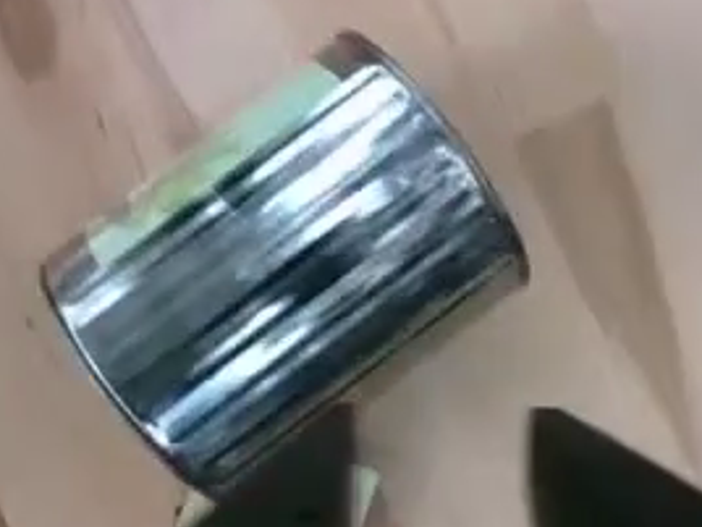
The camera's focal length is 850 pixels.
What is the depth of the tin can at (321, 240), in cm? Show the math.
Actual span ≈ 9.0 cm
Opposite edges: (111, 400), (457, 137)
Span in the image = √((457 - 111)² + (400 - 137)²) = 435 px
Distance = focal length · actual span / span in the image = 850 · 9.0 / 435 = 17.6 cm
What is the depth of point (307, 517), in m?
0.074
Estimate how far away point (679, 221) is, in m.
0.273
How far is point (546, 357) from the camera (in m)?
0.270
